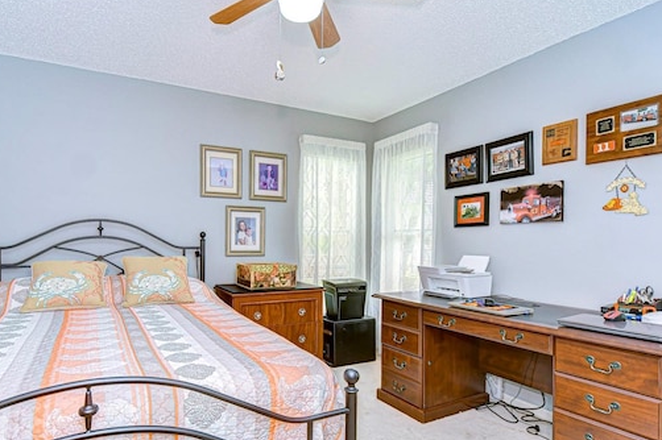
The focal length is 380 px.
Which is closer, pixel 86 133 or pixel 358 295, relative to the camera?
pixel 86 133

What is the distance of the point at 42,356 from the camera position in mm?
1361

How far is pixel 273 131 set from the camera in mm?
3855

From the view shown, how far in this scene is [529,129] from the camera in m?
2.86

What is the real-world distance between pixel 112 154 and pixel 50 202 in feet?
1.95

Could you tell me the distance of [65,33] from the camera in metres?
2.47

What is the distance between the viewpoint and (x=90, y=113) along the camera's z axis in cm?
301

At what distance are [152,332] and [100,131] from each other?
6.77ft

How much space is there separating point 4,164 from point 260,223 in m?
2.05

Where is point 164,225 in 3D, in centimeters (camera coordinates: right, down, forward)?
(-147, 5, 327)

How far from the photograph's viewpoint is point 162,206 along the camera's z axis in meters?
3.27

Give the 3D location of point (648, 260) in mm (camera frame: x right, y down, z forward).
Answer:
(1741, 228, 2215)

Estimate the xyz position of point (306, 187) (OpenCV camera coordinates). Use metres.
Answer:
(-0.26, -0.33, 3.95)

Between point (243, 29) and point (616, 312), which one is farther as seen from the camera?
point (243, 29)

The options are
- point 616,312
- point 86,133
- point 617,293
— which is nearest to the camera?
point 616,312

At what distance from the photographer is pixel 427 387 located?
8.48 ft

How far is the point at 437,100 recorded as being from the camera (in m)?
3.62

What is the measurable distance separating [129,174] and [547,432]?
360cm

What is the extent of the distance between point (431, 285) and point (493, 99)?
152cm

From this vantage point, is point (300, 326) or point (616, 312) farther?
point (300, 326)

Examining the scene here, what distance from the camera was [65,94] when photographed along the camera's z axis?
2924mm

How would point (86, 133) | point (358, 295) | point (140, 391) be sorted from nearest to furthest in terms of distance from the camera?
1. point (140, 391)
2. point (86, 133)
3. point (358, 295)

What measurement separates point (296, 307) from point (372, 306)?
1.15 m
